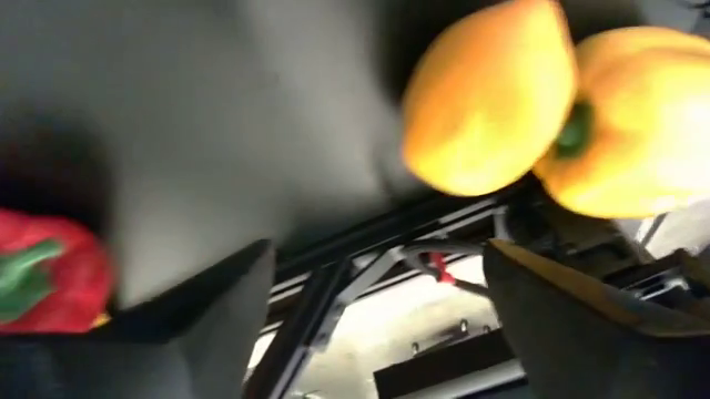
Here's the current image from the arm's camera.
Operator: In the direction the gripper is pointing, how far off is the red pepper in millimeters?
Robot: 44
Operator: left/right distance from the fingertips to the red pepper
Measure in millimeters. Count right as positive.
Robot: -144
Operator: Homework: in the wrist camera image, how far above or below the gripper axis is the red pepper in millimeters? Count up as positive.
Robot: -28
